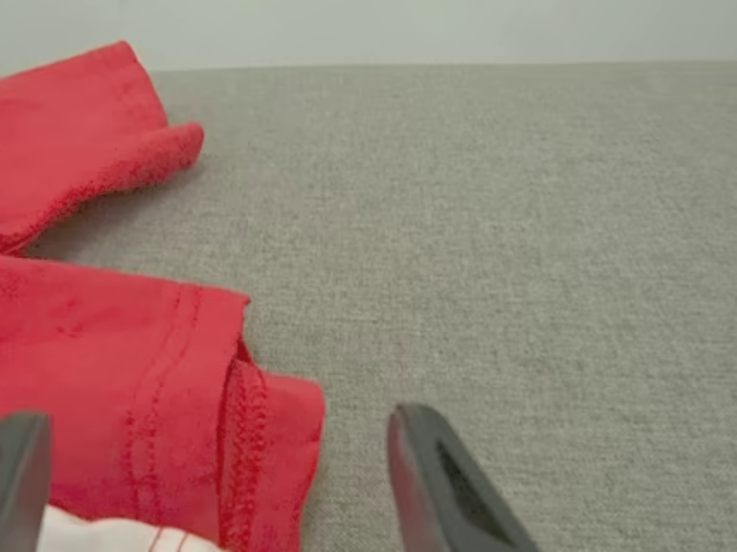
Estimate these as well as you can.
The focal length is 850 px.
How far from the camera would you say the surface at (508, 349) is, in cm? Tell me briefly. Answer: Roughly 23.6 cm.
what depth is the surface at (405, 355) at
I need it in cm. Tell me briefly. Answer: Depth: 23.3 cm.
Roughly how much farther back than the surface at (658, 544) is the surface at (567, 43), in cm? Tell me briefly. Answer: 45.6 cm more distance.
Guess how far the surface at (68, 318) is from the lens. I need it in cm. Answer in a sentence. Answer: That's 18.9 cm.
Tell me how far into the scene the surface at (4, 518) sits, measured from the camera. I need it in cm. Answer in a sentence. Answer: The depth is 8.4 cm.
Could you estimate how far the surface at (606, 215) is from the camera, in cm? Answer in a sentence. Answer: It's 30.0 cm away.
